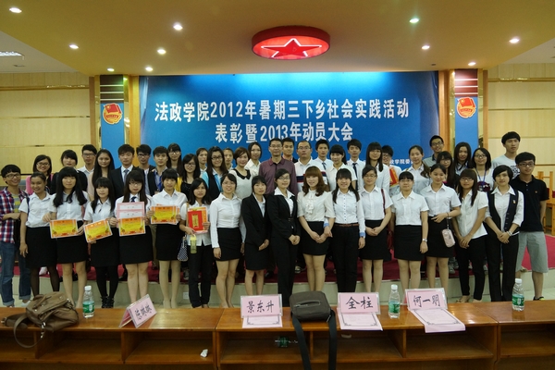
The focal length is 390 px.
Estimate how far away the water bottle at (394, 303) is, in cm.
250.0
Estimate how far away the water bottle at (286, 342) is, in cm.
213.0
